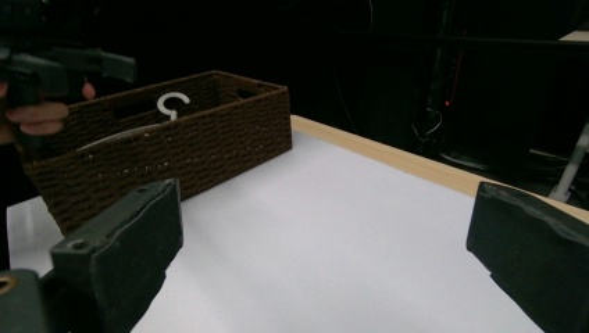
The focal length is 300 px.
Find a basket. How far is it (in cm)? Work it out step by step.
Pixel: (172, 146)
Edge pixels: (32, 179), (290, 105)
Apparent size = √((290 - 32)² + (179 - 105)²) = 268 px
True size ≈ 38.1 cm
Depth = focal length · true size / apparent size = 300 · 38.1 / 268 = 42.6 cm
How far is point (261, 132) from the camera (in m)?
0.530
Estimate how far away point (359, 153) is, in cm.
60.5
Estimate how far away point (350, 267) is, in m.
0.334
